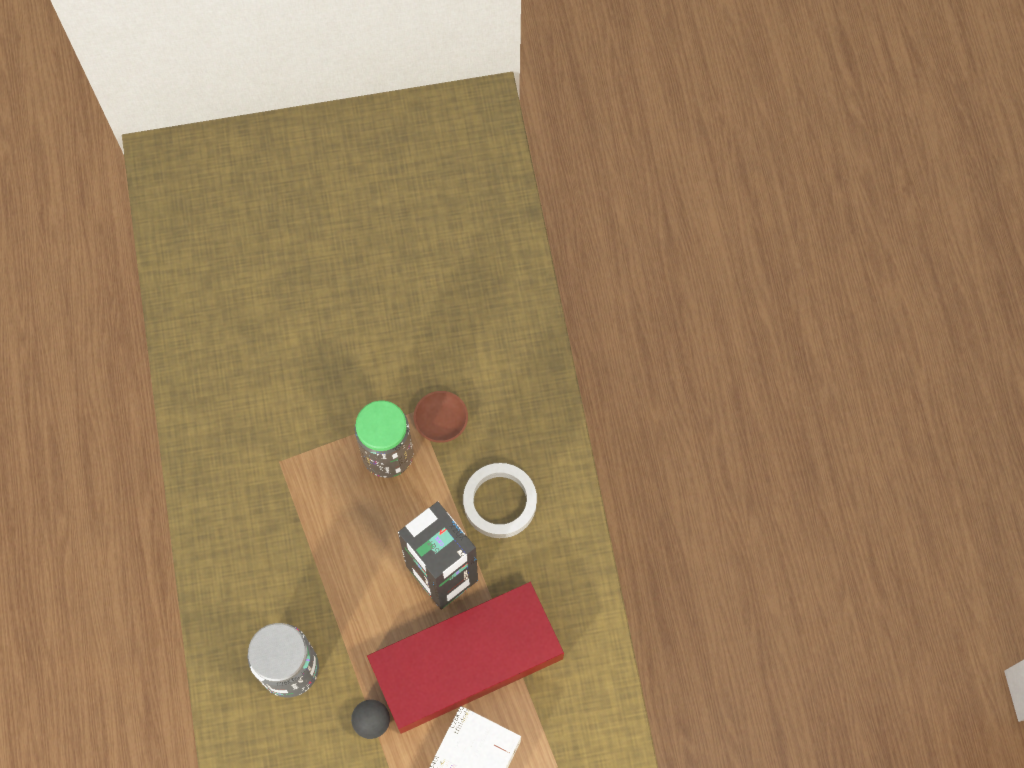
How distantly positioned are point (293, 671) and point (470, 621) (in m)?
0.253

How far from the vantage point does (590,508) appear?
2374mm

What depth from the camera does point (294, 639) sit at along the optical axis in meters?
2.181

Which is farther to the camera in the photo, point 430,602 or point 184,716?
point 184,716

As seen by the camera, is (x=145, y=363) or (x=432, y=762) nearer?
(x=432, y=762)

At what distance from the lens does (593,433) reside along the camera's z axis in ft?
11.000

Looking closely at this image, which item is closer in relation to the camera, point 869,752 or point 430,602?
point 430,602

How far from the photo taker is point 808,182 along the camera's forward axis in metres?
3.534

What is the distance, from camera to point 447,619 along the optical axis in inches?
89.33

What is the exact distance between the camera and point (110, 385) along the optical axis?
11.094ft

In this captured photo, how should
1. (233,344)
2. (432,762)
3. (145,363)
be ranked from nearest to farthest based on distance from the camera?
(432,762)
(233,344)
(145,363)

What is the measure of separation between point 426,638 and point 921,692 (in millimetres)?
1311

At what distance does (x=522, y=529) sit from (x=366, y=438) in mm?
267

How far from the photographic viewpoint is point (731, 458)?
333.7 cm

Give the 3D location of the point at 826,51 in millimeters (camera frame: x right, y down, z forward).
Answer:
(682, -721, 3635)

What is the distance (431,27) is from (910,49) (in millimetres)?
1566

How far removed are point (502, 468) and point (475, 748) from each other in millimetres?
396

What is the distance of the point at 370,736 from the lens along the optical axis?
2.234 metres

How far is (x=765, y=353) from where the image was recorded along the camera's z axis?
3409 millimetres

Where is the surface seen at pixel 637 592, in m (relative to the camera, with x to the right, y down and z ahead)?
(0.243, 0.404, 3.249)

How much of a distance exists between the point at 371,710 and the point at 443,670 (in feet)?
0.357

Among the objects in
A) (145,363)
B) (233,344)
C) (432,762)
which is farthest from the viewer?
(145,363)

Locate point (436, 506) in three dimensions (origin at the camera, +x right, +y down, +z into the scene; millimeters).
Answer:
(-97, 158, 2164)
